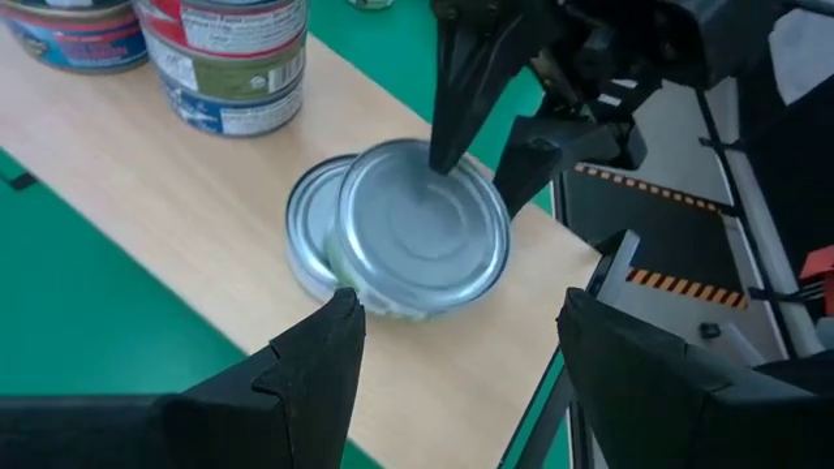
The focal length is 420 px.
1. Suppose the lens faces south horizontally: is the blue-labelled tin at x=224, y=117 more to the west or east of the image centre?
east
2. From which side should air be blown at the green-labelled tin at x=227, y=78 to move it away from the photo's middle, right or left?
right
